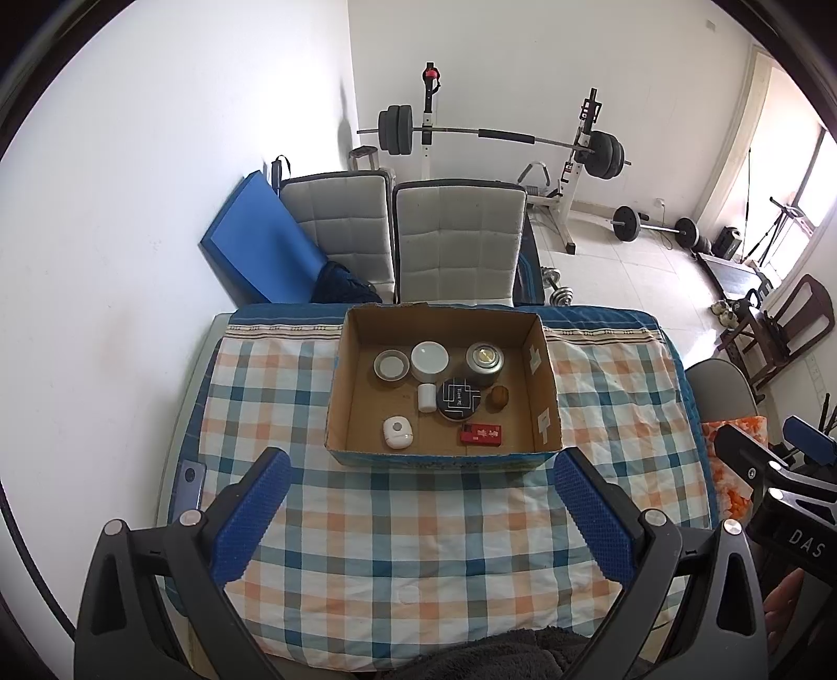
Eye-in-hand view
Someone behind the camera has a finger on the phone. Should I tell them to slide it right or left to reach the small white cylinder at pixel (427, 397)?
Right.

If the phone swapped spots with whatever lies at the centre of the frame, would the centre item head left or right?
Left.

